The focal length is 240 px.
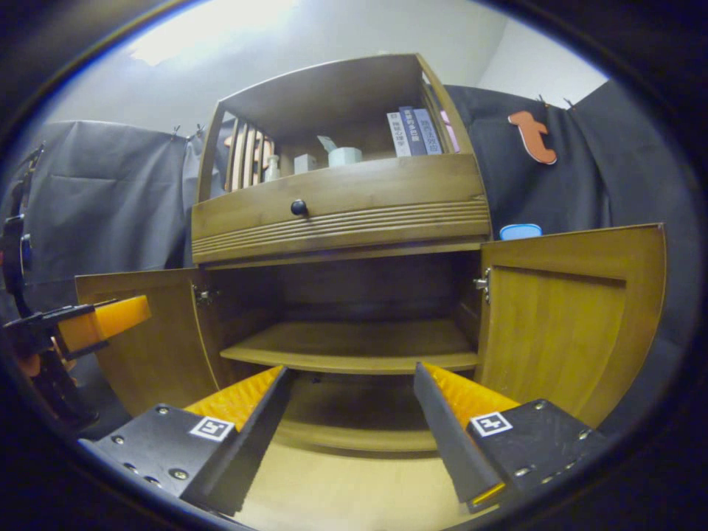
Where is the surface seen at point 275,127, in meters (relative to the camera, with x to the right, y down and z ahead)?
(-0.258, -0.524, 0.636)

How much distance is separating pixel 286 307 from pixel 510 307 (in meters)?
0.615

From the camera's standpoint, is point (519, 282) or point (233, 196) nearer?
point (519, 282)

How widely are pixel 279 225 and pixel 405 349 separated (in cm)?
33.2

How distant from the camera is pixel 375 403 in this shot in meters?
0.582

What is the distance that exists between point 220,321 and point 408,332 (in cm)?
42.1

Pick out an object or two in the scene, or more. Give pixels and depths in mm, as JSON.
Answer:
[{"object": "wooden shoe cabinet", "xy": [341, 210], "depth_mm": 323}, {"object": "bare inner shelf", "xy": [348, 346], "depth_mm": 453}, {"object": "dark knob", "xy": [298, 207], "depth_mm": 313}]

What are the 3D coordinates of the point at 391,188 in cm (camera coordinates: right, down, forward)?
(5.3, -12.2, 31.2)

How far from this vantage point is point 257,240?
1.158 ft

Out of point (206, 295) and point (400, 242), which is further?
point (206, 295)

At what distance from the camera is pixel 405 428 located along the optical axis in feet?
1.465

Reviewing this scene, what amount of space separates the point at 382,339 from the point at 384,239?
0.277 metres

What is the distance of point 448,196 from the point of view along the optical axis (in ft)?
0.979

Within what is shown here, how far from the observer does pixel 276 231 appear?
13.57 inches

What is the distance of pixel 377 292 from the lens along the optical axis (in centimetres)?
63.5

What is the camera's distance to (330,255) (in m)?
0.331

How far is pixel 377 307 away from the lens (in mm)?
636

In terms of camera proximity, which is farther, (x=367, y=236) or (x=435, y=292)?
(x=435, y=292)
